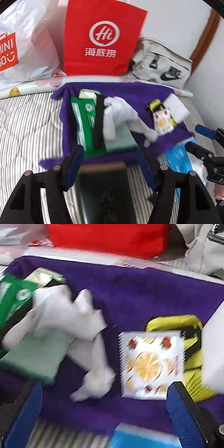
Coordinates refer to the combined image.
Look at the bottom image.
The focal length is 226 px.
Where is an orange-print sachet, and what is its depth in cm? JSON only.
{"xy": [151, 365], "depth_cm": 21.0}
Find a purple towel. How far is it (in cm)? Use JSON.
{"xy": [136, 293], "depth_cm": 30.5}
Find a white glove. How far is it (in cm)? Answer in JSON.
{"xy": [70, 315], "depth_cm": 24.5}
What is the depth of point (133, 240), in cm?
36.3
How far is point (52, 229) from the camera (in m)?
0.41
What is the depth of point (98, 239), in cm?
38.2
